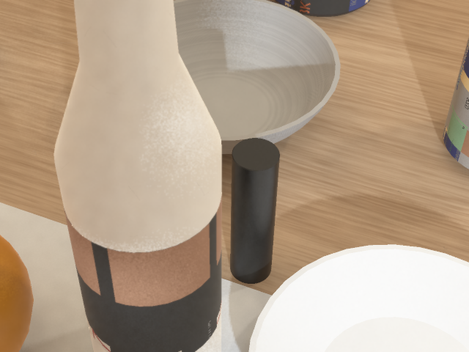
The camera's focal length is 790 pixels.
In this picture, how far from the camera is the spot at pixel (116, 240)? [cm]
27.7 cm

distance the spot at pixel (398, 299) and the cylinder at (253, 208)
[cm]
9.1 cm

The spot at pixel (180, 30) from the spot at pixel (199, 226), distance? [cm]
27.0 cm

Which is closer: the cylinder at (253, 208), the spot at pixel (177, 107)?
the spot at pixel (177, 107)

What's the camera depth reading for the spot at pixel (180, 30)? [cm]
52.9 cm

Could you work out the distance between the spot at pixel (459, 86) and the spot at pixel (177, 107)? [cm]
24.6 cm

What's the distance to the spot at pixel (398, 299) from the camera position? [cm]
39.8 cm

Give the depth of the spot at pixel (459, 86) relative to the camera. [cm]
45.2 cm

